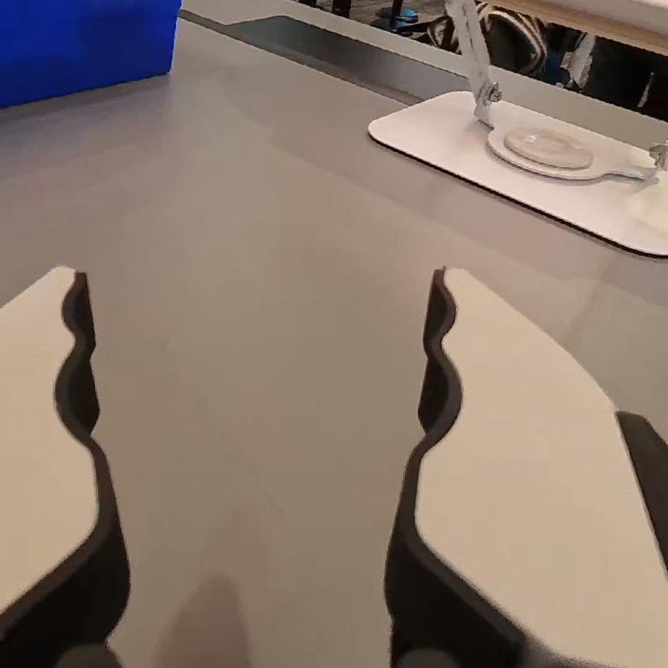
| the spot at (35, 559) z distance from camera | 66 mm |
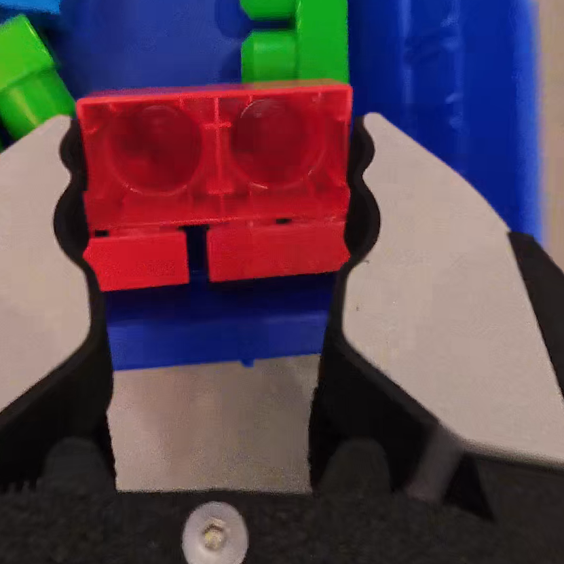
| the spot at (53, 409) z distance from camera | 69 mm |
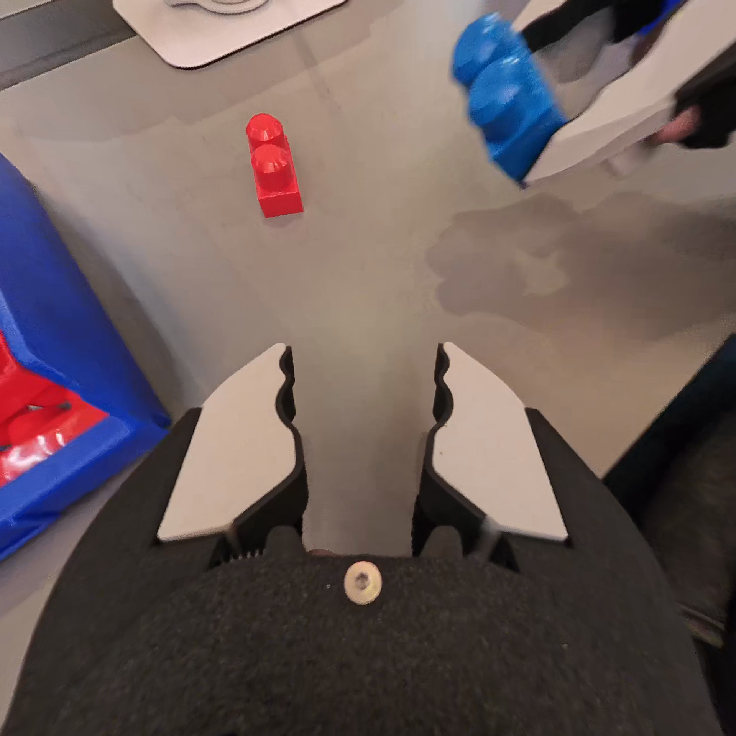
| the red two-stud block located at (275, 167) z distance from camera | 213 mm |
